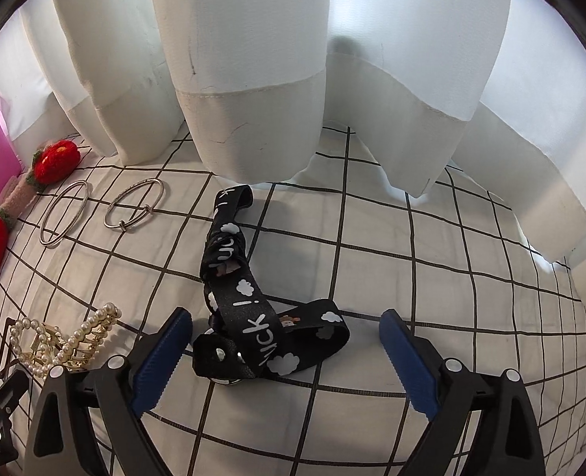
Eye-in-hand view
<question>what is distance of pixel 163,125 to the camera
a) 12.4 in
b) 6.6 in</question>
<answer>b</answer>
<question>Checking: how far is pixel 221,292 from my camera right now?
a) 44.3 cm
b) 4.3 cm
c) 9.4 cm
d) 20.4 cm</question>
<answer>c</answer>
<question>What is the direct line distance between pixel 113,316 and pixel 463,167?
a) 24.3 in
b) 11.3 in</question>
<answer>b</answer>
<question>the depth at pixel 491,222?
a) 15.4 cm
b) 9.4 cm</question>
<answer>a</answer>
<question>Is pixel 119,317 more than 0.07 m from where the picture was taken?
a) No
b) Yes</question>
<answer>b</answer>
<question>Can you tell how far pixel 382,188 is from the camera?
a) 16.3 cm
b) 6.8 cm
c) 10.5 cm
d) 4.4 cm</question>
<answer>a</answer>
